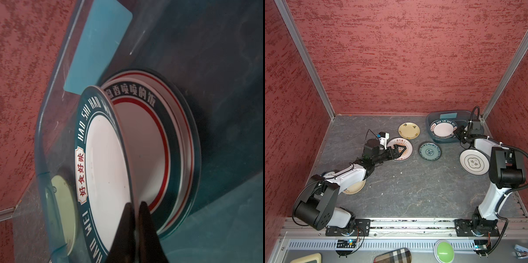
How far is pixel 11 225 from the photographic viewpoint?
727 millimetres

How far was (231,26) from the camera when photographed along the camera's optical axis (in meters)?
0.133

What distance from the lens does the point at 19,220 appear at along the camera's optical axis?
2.020 ft

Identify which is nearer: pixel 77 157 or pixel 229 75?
pixel 229 75

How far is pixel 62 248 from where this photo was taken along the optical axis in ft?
0.614

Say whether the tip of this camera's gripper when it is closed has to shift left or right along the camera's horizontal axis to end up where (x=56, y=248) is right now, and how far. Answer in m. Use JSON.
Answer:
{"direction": "left", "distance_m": 0.093}

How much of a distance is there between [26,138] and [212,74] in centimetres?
44.2

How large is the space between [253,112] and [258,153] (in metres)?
0.032

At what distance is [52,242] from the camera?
19.1 centimetres

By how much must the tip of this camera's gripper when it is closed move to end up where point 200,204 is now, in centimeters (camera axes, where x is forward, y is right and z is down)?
(5.2, 6.9, 2.0)

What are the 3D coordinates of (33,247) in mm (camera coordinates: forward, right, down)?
(486, -315, 350)

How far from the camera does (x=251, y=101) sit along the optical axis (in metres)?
0.122

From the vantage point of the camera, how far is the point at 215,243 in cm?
13.9

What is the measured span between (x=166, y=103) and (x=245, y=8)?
104 millimetres

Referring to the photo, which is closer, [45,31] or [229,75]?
[229,75]

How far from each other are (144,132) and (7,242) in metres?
0.910

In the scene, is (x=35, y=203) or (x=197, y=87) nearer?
(x=197, y=87)

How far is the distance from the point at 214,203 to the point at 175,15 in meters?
0.197

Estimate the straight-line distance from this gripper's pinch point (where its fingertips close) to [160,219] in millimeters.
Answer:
57

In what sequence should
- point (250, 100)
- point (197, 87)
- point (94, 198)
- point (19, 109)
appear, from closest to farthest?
point (250, 100)
point (197, 87)
point (94, 198)
point (19, 109)

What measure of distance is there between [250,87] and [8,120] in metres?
0.418

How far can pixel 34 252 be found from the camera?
18.89 inches

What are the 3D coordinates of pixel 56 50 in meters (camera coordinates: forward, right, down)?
(0.251, -0.128, -0.130)

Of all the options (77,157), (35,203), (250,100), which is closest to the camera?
(250,100)

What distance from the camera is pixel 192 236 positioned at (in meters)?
0.153

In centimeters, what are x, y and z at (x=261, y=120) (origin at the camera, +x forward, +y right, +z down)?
(11.8, 10.6, -0.8)

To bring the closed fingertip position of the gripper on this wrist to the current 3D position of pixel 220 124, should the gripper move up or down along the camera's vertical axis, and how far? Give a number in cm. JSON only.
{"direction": "up", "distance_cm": 5.5}
